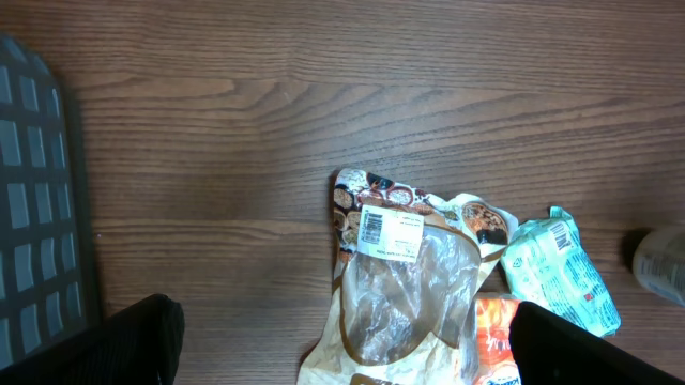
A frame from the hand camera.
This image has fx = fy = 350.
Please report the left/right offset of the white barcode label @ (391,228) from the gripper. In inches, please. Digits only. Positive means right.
1.4

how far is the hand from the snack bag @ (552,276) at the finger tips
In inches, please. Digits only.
11.5

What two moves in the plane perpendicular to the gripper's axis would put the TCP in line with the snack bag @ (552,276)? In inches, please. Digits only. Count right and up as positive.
7.5, -5.2

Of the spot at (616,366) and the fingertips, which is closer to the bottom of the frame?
the spot at (616,366)

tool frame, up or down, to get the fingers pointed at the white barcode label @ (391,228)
down

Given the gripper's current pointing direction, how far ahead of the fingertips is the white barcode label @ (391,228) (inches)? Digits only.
6.3

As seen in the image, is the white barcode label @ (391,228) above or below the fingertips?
above

